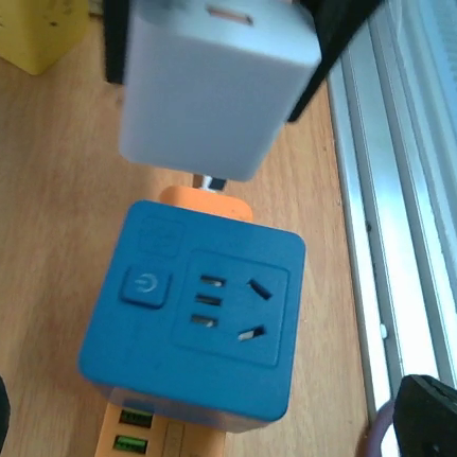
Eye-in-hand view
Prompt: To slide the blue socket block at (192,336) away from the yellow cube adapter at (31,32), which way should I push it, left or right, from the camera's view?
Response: right

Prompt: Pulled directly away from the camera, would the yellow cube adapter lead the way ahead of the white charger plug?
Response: yes

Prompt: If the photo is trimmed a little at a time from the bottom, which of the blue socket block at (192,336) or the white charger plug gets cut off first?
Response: the blue socket block

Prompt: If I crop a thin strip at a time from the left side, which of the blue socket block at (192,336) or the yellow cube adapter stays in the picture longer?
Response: the blue socket block

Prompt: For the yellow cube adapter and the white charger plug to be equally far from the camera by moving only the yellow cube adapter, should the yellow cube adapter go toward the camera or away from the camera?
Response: toward the camera

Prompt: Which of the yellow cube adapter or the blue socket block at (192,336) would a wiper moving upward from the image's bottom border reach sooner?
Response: the blue socket block

